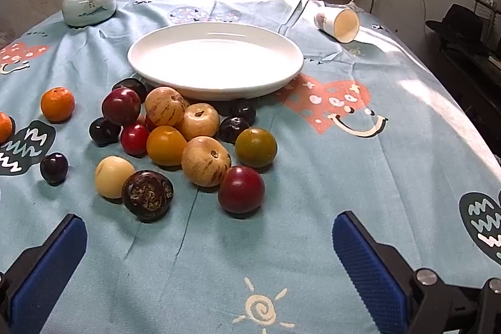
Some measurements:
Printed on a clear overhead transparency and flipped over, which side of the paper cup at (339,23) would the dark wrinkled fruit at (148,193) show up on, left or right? Right
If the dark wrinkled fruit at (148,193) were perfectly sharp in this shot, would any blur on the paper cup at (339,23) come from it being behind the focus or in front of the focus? Behind the focus
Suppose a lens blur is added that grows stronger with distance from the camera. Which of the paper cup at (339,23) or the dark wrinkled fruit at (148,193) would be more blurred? The paper cup
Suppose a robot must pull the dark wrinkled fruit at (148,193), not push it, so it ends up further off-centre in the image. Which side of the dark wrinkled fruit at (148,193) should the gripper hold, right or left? Left
